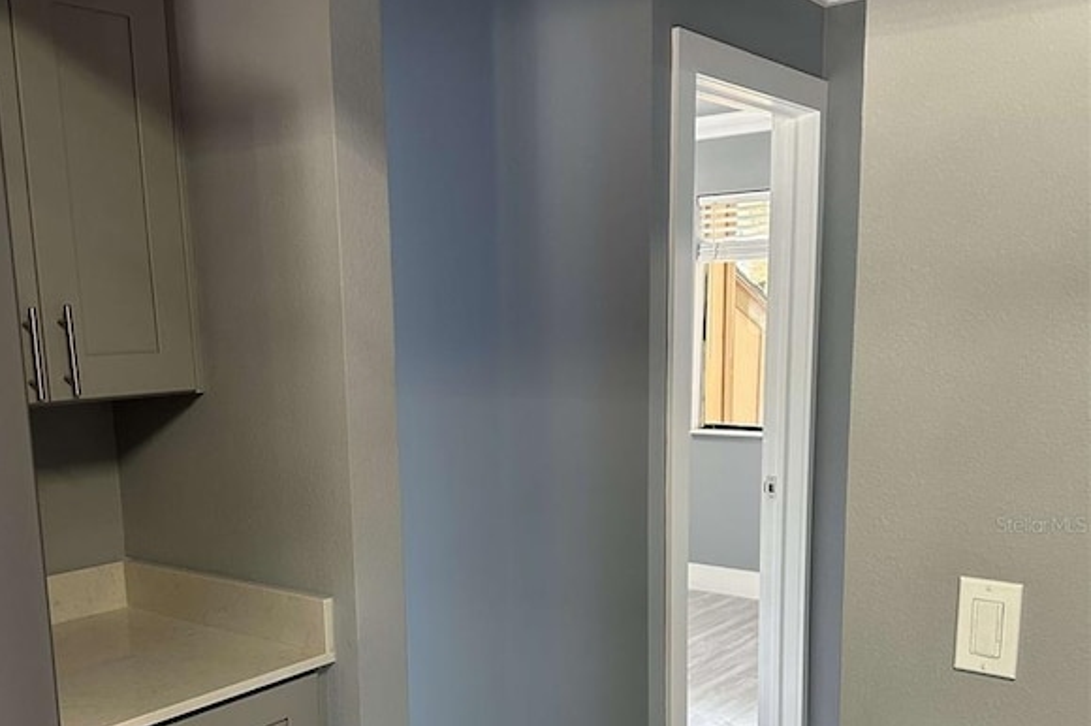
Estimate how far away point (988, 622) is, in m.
1.461
